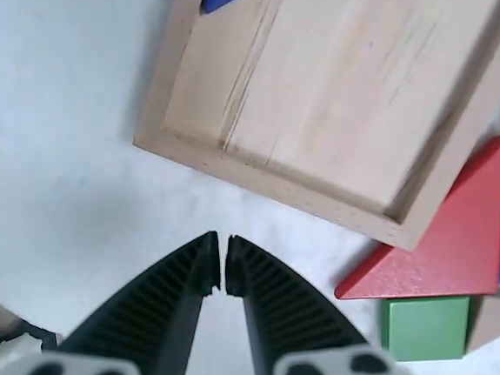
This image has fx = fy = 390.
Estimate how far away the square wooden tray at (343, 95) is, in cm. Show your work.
True size: about 13.0 cm
Opposite edges: (166, 31), (489, 124)
Size in pixels = sqrt((489 - 166)^2 + (124 - 31)^2) = 336 px
Depth = focal length * true size / size in pixels = 390 * 13.0 / 336 = 15.1 cm
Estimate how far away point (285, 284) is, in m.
0.105
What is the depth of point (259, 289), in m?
0.103
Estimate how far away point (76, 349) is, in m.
0.082
